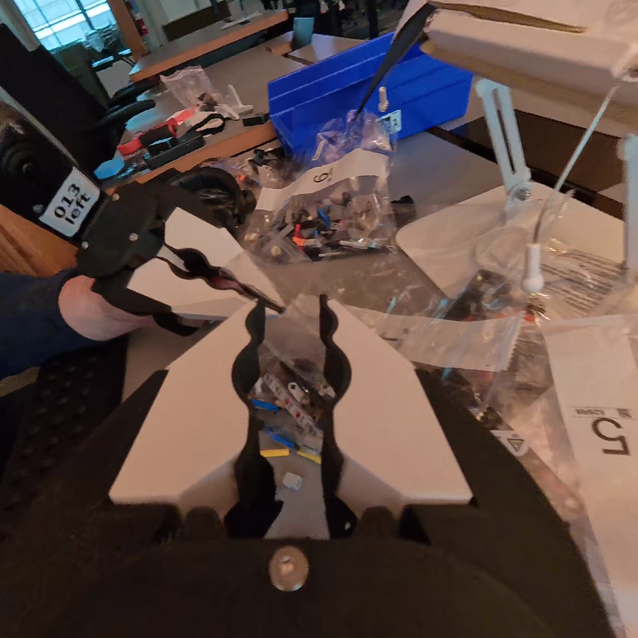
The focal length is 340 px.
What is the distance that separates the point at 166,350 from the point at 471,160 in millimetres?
454

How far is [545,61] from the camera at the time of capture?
0.588 feet

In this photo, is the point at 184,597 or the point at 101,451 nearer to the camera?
the point at 184,597

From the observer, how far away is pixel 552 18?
0.609 feet

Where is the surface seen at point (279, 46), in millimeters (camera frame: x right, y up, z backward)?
(-171, 1047, -1355)

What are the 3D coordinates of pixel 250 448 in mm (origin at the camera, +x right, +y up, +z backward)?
(-15, -28, -70)

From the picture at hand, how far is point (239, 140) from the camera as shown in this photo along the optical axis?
0.699m

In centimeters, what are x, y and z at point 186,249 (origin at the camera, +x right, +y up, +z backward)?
(-8.4, 4.2, -20.5)

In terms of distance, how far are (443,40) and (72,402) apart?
1.426ft

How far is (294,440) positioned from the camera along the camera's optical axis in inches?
9.28

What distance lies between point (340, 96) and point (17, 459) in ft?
1.854

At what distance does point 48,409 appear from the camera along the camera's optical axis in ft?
0.989

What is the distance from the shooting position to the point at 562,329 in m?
0.230

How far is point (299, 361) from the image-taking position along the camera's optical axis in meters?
0.294

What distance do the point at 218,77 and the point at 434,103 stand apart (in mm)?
1077

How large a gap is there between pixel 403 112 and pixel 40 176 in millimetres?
507

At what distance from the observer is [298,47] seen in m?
1.319

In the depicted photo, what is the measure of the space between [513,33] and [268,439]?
0.289 meters

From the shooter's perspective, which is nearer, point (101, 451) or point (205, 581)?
point (205, 581)

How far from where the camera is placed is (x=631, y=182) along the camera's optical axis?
203mm
